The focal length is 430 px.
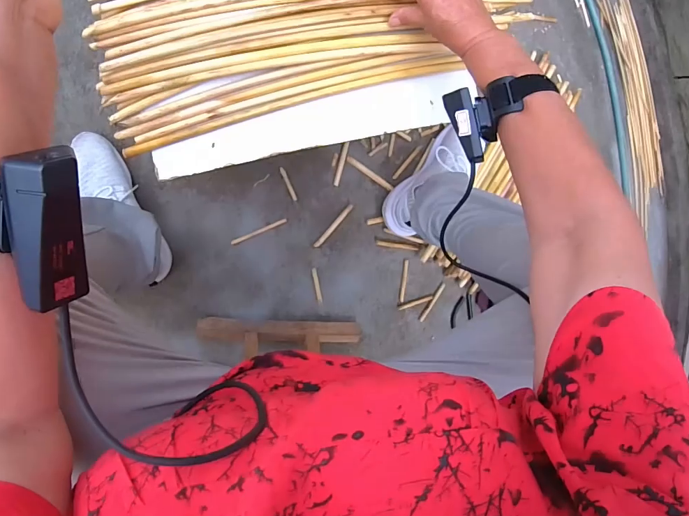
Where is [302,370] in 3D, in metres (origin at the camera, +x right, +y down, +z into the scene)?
(-0.035, 0.099, 0.368)

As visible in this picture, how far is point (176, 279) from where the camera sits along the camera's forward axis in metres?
0.66

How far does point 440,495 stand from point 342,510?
51 mm

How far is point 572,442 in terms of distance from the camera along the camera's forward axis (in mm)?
187

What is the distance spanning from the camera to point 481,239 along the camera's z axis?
56.2 centimetres

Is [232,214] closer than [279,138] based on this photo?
No

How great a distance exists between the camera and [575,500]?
6.06 inches

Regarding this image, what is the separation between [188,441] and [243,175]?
52.2cm

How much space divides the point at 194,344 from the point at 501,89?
599 mm

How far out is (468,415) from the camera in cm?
23.1

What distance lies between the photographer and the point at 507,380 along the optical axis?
16.53 inches

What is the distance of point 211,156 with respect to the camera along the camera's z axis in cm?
42.8

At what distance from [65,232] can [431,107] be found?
1.463 feet

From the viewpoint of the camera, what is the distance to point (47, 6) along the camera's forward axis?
0.14m

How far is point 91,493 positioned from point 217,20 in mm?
421

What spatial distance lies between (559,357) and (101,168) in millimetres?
612

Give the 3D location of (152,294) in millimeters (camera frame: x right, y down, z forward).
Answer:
(-317, 63, 661)

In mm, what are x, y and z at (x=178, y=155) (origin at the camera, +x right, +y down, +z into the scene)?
(-172, -109, 417)

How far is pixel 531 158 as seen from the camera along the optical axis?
326 mm

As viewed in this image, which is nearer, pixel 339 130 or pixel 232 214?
pixel 339 130
